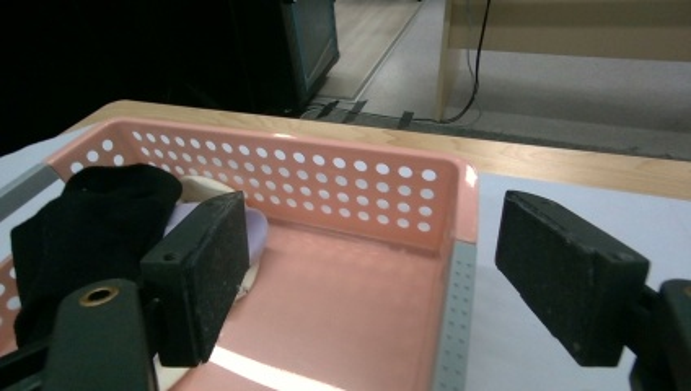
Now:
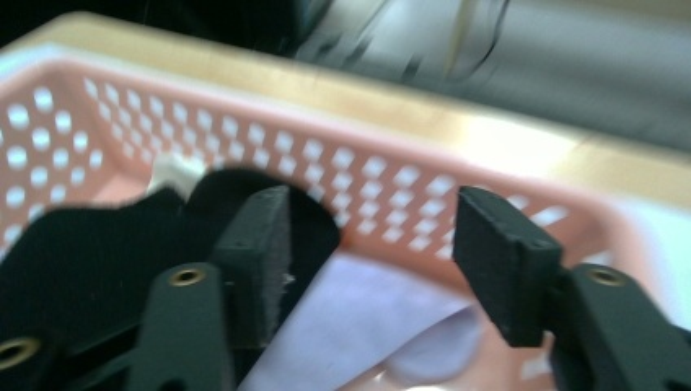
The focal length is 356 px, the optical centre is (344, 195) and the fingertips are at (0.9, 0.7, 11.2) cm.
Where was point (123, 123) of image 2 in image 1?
[157, 156]
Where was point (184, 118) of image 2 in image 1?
[198, 146]
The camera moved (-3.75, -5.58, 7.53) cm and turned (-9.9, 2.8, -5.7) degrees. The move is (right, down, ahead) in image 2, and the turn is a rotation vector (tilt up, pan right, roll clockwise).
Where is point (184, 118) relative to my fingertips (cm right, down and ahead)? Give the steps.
Match in image 1: (198, 146)
Lens distortion: small
Corrected for the turn = (198, 146) rotated by (9.9, -2.8, 5.7) degrees = (179, 63)
Shift in y = 63 - 118 = -55 px
Pixels from centre = 63 - 195 = -132 px
Depth = (focal length · move down - pixels from centre · move ahead) / shift = (356 · (-5.58) - (-132) · 7.53) / (-55) = (-1986.48 - (-993.96)) / (-55) = -992.52 / (-55) = 18.0 cm
Right of the camera = (x - centre x) · depth / focal length = (184 - 344) · 18.0 / 356 = -8.1 cm
Down from the camera = (y - centre y) · depth / focal length = (118 - 195) · 18.0 / 356 = -3.9 cm
From the fingertips = (right, down, depth) - fingertips = (-8.1, -3.9, 18.0) - (0.9, 0.7, 11.2) = (-9.0, -4.6, 6.8) cm
Is that point where the fingertips would close? no
